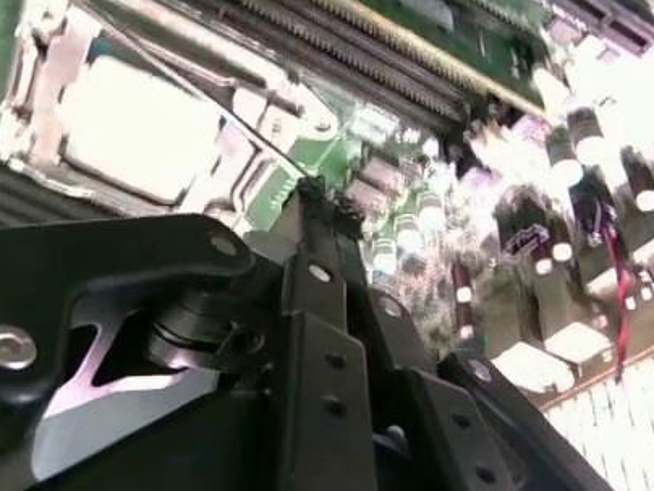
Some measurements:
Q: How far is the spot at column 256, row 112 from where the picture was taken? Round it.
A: 7in
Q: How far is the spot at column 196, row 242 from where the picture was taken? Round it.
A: 4in
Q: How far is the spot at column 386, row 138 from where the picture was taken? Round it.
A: 8in
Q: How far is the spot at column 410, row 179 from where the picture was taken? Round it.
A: 8in
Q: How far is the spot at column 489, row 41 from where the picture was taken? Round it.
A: 6in
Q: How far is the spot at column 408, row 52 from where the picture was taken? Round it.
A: 7in
